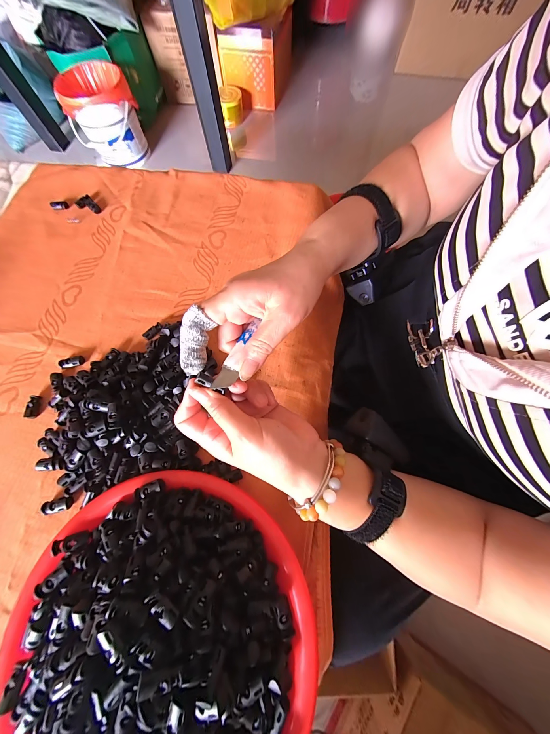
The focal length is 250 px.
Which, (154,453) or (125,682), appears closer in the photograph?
(125,682)

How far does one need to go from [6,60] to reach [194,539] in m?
1.807

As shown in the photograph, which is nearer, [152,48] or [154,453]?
[154,453]

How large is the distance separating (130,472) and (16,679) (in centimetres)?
16.6

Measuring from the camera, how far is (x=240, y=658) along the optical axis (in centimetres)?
18.4

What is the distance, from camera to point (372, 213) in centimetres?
22.9

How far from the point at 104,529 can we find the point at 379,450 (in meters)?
0.263

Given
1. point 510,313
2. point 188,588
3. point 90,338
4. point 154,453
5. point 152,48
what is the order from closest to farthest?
1. point 510,313
2. point 188,588
3. point 154,453
4. point 90,338
5. point 152,48

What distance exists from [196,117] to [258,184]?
1.571 metres

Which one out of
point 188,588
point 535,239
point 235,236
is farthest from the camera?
point 235,236

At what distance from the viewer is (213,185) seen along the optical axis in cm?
41.7

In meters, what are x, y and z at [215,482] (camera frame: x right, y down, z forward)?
(-0.059, 0.115, 0.245)

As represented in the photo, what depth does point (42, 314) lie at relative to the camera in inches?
13.68

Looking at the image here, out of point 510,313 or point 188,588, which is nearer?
point 510,313

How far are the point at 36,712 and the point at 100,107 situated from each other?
5.116 feet

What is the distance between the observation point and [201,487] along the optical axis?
9.57 inches

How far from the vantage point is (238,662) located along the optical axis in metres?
0.182

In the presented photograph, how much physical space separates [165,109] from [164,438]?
6.067 feet

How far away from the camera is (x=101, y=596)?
188mm

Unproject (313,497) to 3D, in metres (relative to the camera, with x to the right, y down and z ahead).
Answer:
(0.030, 0.103, 0.194)

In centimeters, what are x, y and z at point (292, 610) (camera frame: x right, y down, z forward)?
(1.5, 20.8, 21.0)

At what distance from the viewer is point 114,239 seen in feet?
1.267

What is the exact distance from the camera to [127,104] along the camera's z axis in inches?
39.13
